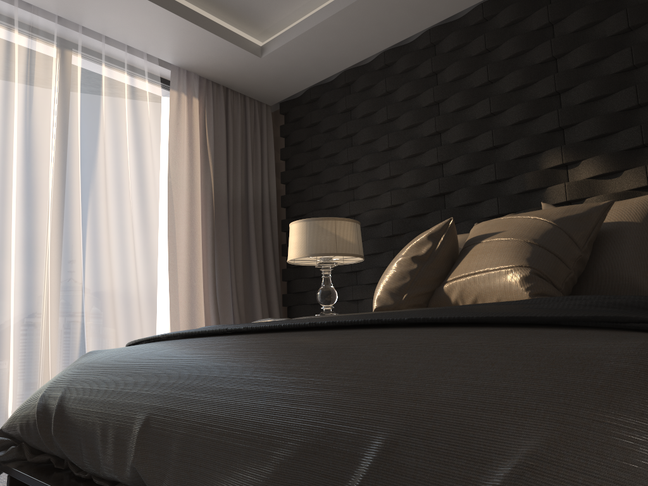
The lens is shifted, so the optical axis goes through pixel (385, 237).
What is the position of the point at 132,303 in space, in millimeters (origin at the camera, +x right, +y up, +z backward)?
(-1579, -412, -3478)

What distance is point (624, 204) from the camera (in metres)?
2.09

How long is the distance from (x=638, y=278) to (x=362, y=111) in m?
2.52

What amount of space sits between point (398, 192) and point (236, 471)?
288cm

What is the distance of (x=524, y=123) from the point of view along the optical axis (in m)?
3.10

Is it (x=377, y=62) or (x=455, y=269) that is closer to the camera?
(x=455, y=269)

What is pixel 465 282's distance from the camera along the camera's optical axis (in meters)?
1.98

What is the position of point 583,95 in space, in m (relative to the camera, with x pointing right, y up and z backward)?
(1.02, 0.73, -2.85)

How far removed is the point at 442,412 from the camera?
2.23 feet

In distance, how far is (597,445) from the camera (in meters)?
0.55

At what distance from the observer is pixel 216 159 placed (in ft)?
13.7

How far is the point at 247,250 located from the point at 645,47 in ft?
9.86

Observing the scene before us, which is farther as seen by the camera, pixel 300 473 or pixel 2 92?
pixel 2 92

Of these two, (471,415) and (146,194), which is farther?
(146,194)

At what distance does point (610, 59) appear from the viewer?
279 cm

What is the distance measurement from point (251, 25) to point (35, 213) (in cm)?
183

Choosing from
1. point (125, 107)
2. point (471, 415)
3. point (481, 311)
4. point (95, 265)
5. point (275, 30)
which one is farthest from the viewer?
point (275, 30)

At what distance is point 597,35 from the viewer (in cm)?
286

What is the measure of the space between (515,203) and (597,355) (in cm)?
248

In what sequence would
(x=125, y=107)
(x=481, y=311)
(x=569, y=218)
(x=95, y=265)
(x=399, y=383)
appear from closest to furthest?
(x=399, y=383)
(x=481, y=311)
(x=569, y=218)
(x=95, y=265)
(x=125, y=107)

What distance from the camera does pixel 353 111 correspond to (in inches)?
161

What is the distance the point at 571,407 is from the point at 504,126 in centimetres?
273

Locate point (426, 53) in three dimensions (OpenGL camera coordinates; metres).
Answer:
(0.27, 1.20, -3.64)
